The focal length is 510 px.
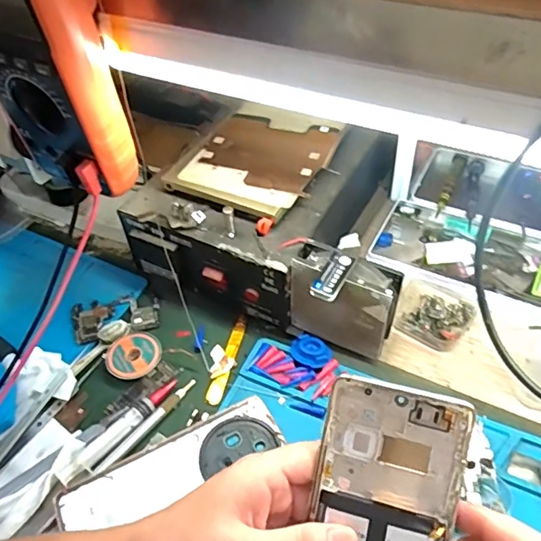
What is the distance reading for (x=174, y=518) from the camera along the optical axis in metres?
0.263

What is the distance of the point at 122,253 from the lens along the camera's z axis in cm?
53.9

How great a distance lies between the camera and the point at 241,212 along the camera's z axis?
42.0 centimetres

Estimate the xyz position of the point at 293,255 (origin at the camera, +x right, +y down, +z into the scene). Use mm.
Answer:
(18, -11, 402)

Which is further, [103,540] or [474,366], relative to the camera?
[474,366]

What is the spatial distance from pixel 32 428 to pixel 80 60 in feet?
0.897

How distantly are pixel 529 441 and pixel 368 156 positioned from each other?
0.268 m

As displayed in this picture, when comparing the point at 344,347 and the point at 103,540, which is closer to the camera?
the point at 103,540

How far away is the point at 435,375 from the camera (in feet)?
1.384

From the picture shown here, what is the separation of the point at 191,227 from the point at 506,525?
0.967 feet

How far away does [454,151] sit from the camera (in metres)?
0.590

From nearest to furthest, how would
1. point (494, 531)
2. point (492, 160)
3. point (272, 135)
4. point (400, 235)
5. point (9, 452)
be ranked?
1. point (494, 531)
2. point (9, 452)
3. point (272, 135)
4. point (400, 235)
5. point (492, 160)

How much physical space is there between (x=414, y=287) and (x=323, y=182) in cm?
12.9

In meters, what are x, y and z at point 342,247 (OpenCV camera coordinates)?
(0.055, -0.018, 0.396)

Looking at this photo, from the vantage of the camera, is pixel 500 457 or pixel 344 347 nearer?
pixel 500 457

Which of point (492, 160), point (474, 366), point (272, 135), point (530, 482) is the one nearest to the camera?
point (530, 482)

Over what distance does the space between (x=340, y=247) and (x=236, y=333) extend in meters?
0.124

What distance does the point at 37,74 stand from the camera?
30.3 centimetres

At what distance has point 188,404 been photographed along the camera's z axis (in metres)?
0.411

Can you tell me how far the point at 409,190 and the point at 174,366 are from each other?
12.10 inches

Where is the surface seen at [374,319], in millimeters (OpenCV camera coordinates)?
(81, 38, 403)

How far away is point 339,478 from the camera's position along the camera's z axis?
282 mm

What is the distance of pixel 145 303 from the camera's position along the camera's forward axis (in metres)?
0.486
